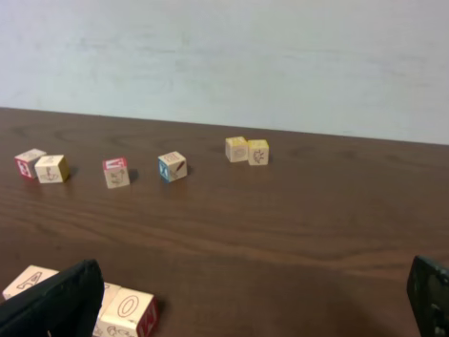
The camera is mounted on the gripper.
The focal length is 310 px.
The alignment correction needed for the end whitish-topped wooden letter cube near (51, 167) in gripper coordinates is 0.270 m left and 0.098 m down.
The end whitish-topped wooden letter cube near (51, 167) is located 0.421 m from the end effector's fingertips.
